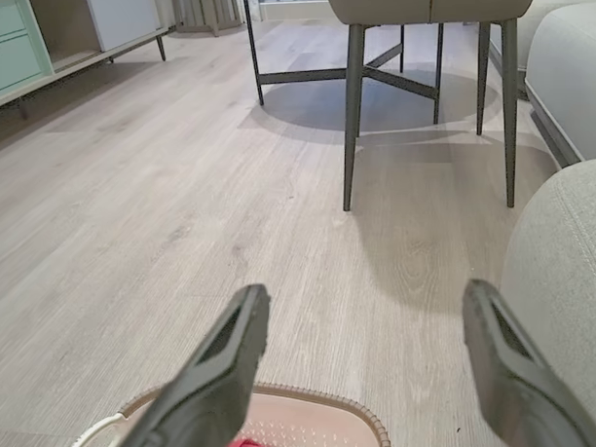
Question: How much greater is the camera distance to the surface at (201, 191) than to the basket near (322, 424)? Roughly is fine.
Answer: 795 mm.

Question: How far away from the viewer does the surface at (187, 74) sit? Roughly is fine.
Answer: 2425 mm.

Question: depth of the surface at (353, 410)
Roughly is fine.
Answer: 498 mm.

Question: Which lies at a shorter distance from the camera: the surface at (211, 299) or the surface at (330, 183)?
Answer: The surface at (211, 299).

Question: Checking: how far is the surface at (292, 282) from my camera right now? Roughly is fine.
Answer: 931 mm.

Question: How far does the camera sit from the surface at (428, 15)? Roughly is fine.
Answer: 915 mm.

